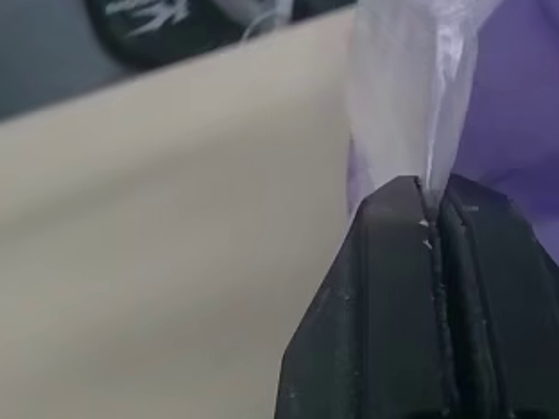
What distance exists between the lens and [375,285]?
2.74 inches

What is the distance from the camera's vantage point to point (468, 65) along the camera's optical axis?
0.285ft

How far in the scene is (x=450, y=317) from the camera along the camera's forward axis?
7.0 centimetres

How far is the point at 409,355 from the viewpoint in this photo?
6.3 centimetres

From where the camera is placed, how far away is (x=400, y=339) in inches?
2.52

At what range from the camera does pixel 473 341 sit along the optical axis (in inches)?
2.57

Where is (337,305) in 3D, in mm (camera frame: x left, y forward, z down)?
(-6, 70, 9)

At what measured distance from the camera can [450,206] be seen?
80 millimetres

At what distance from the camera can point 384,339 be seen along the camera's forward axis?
64 mm

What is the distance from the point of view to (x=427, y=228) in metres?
0.08
